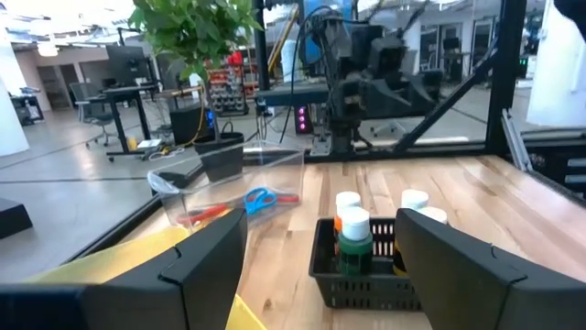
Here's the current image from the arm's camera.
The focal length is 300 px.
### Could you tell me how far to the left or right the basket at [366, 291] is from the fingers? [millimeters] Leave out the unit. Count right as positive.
+58

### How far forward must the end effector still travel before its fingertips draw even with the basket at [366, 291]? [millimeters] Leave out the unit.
131

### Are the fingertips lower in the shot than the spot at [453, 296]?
no

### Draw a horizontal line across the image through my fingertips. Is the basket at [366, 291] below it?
yes

